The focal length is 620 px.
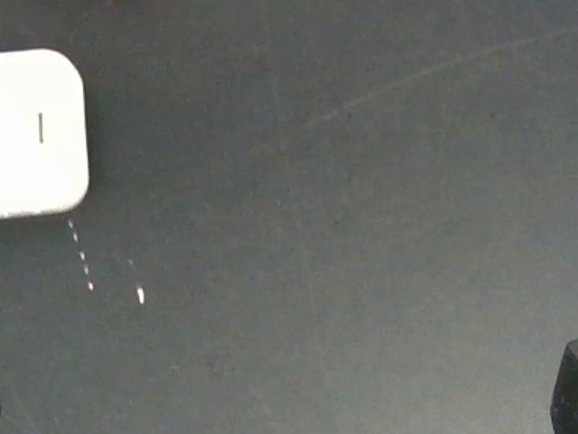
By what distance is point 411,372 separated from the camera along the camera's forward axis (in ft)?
0.844

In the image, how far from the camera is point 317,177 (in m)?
0.263

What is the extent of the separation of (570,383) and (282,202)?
175mm

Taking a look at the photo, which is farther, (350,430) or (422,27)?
(422,27)

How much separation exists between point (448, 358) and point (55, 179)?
0.175m

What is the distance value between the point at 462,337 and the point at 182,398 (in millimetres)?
117

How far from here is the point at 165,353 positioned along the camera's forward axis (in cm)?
24.9

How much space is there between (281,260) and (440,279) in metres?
0.068

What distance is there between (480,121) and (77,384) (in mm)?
202

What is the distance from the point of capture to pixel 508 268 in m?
0.266

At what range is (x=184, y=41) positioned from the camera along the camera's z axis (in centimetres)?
26.6

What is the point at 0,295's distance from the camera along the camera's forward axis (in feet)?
0.807

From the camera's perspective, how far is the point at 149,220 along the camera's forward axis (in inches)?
10.04

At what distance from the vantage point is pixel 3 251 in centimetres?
24.8

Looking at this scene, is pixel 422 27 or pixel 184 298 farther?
pixel 422 27

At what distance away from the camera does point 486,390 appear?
259mm

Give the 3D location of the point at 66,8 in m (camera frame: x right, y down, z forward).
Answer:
(-0.099, -0.093, 0.263)

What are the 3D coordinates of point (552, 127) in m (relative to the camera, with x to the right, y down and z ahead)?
(0.118, -0.040, 0.276)

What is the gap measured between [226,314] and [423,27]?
0.155 meters

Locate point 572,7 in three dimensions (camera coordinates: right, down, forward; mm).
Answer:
(134, -99, 284)
